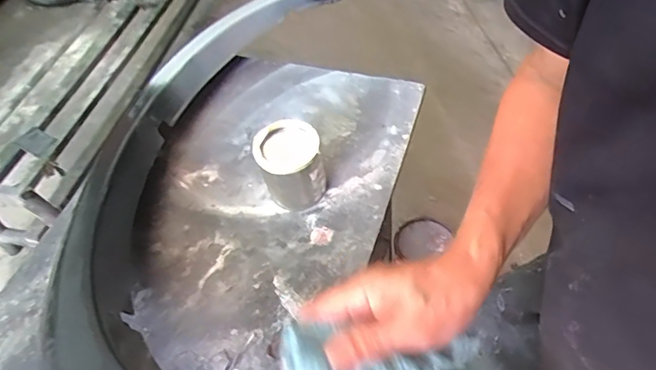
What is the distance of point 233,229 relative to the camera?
812 millimetres

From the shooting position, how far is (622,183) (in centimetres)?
26.1

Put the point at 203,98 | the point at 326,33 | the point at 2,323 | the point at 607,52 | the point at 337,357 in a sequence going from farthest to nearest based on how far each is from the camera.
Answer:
the point at 326,33 > the point at 203,98 > the point at 2,323 > the point at 337,357 > the point at 607,52

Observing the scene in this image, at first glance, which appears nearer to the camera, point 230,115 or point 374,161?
point 374,161

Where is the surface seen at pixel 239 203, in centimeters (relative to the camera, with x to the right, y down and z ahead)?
(-15.8, 3.3, 84.7)

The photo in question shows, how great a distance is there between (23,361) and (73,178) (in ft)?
3.109

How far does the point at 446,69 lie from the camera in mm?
2173

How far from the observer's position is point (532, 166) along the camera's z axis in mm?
377

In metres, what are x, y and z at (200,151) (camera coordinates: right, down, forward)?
(-0.250, -0.066, 0.926)

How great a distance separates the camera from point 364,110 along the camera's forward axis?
95.1 cm

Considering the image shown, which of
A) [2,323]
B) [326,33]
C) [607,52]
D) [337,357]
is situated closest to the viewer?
[607,52]

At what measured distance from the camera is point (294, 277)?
739mm

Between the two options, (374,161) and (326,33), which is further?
(326,33)

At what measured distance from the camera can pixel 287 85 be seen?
101.7 cm

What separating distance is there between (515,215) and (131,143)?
66.2 centimetres

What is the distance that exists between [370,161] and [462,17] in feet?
5.623

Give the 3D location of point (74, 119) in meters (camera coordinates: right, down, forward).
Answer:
(-0.754, -0.193, 1.417)

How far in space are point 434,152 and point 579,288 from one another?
5.637 ft

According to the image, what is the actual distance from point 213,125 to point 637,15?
836 millimetres

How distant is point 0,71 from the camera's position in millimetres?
1791

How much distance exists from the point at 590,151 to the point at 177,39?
2088mm

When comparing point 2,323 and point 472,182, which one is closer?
point 2,323

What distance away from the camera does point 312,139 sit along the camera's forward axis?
0.753 metres
